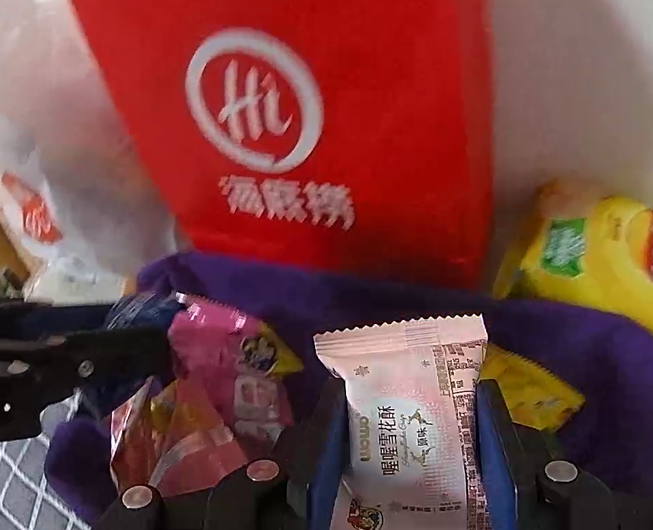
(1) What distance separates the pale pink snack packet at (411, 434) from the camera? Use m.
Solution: The depth is 0.099m.
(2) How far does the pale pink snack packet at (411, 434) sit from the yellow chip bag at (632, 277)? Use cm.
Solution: About 19.9cm, straight-line.
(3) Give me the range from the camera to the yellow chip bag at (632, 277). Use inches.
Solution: Around 8.1in.
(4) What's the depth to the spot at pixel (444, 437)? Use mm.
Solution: 96mm.
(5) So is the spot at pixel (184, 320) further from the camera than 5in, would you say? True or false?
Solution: True
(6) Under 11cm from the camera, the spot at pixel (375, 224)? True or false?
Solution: False
